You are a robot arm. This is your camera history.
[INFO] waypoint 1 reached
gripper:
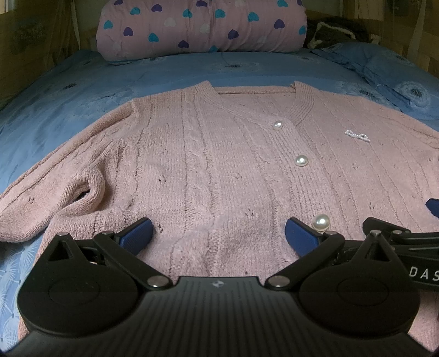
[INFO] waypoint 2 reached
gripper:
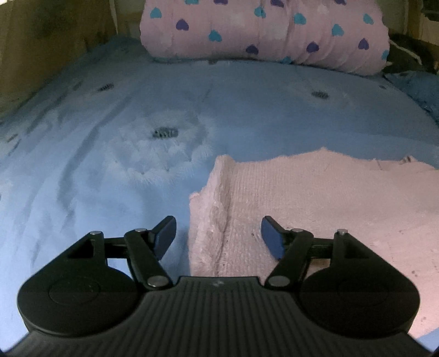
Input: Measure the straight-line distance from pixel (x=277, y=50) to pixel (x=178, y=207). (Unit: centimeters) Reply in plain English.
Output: roughly 56.1 cm
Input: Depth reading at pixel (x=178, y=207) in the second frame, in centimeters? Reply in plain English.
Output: The camera is 20.6 cm from pixel (x=178, y=207) in the second frame.
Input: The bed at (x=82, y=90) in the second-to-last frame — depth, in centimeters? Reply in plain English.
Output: The camera is 47.3 cm from the bed at (x=82, y=90) in the second-to-last frame.
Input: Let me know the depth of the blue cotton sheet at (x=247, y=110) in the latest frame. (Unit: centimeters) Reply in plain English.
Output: Roughly 35.1 cm.
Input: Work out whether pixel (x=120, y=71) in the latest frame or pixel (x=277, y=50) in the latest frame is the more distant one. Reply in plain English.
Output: That's pixel (x=120, y=71) in the latest frame.
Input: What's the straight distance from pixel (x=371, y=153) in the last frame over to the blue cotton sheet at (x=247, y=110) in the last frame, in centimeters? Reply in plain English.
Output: The distance is about 22.5 cm.
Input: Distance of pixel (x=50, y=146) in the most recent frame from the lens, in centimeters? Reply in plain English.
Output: Close to 31.3 cm.
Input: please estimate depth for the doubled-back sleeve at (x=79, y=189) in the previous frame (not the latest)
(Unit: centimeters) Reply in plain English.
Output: Somewhere near 15.2 cm.
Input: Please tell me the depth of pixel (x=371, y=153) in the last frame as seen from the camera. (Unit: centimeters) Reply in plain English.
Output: Somewhere near 24.8 cm.
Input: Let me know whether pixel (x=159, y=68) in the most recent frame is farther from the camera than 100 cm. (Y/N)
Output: N
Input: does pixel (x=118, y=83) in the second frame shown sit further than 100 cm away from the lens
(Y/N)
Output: N
